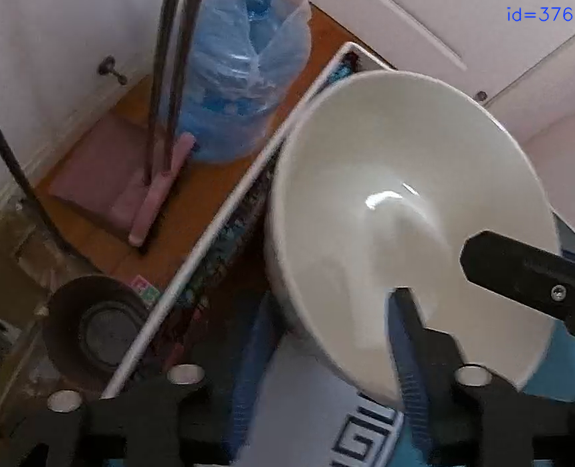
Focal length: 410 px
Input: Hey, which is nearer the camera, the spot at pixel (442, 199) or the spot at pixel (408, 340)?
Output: spot at pixel (408, 340)
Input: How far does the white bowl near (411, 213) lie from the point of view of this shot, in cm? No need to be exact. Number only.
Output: 15
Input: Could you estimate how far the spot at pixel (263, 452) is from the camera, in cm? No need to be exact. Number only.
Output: 11
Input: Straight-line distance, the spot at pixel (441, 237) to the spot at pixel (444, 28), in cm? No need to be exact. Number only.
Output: 104
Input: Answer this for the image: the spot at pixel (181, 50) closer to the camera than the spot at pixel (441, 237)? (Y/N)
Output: N.
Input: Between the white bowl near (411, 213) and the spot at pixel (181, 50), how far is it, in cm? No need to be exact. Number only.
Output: 32
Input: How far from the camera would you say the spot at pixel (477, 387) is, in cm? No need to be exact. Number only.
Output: 7
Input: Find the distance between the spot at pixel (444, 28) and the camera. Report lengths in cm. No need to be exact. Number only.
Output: 95
